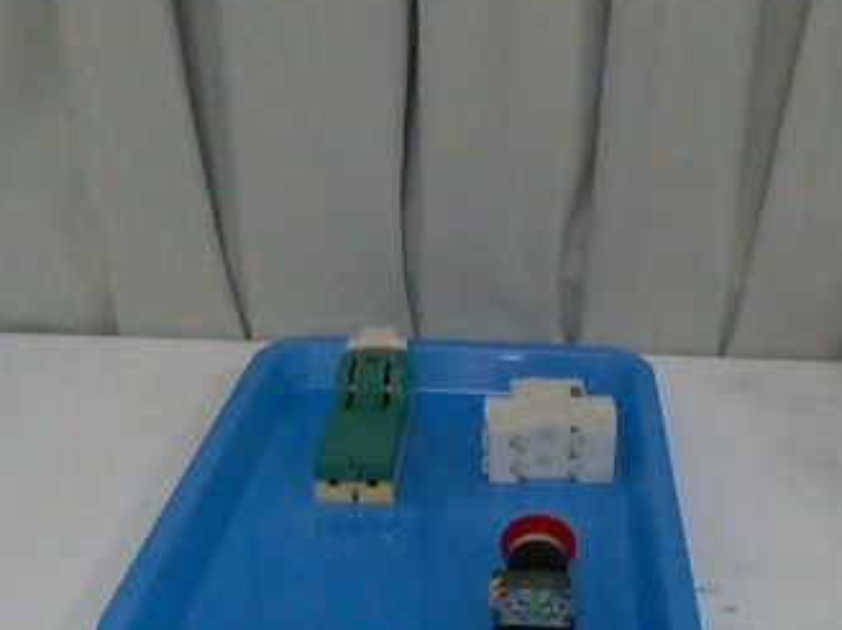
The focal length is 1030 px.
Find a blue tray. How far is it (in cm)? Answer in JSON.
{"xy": [316, 600], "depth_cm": 50.6}
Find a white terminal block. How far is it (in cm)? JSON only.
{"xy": [548, 428], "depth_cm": 58.2}
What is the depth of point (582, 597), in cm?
51.2
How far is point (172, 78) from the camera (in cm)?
62.4
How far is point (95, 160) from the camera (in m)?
0.652
